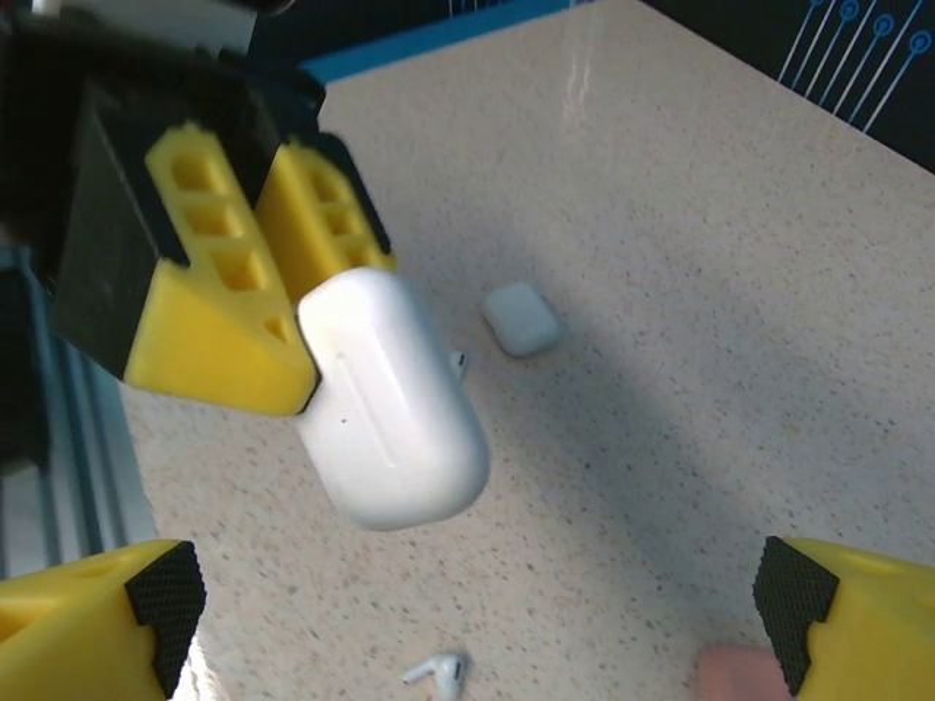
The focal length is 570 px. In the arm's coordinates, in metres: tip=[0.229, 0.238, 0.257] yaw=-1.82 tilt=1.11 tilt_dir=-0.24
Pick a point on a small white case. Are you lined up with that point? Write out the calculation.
Small white case: pixel (520, 317)
Where the gripper would land, going straight down: below the image
Gap right in the image ≈ 0.030 m
Gap up in the image ≈ 0.244 m
Image right, in the arm's axes = (cos(yaw), sin(yaw)) = (cos(-1.82), sin(-1.82)) = (-0.247, -0.969)
Image up, in the arm's axes = (-sin(yaw), cos(yaw)) = (0.969, -0.247)
Move = gap right × image right + gap up × image up = 0.030 × (-0.247, -0.969) + 0.244 × (0.969, -0.247) = (0.229, -0.089) m
New position = tip + move = (0.229, 0.238) + (0.229, -0.089) = (0.458, 0.149) m
Distance to move = √(0.229² + (-0.089)²) = 0.246 m
Lined up (within 0.02 m)? 0.246 ≥ 0.02, so no
